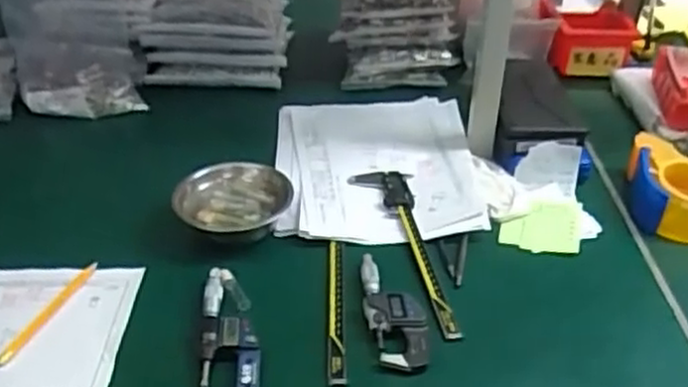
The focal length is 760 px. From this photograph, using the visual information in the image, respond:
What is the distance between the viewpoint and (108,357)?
70.1 centimetres

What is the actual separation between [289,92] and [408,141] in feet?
0.636

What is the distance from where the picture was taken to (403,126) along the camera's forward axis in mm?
1010

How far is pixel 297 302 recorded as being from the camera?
77.2cm

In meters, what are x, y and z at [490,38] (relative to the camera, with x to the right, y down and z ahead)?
(0.206, -0.214, 1.047)

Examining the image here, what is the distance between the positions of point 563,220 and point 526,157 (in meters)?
0.091

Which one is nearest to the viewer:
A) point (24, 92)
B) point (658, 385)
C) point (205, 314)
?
point (658, 385)

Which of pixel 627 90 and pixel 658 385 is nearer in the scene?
pixel 658 385

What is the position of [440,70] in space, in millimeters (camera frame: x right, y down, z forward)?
(138, -171, 1068)

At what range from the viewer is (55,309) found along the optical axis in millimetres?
747

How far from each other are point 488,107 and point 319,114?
25.7cm

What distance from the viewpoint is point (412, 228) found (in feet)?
2.757

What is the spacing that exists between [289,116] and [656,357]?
1.852ft

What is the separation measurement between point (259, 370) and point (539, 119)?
453 millimetres

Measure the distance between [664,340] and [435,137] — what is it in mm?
396

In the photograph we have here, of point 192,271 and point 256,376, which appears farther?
point 192,271

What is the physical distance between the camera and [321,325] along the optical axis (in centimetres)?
73.7

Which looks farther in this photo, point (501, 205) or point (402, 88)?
point (402, 88)

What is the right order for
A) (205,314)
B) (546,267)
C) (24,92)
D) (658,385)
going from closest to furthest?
(658,385)
(205,314)
(546,267)
(24,92)

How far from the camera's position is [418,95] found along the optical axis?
1.065 metres

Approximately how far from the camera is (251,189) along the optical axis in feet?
2.813

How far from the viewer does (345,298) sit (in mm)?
764

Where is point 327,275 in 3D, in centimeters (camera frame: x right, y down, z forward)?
(-1.6, 8.9, 81.2)
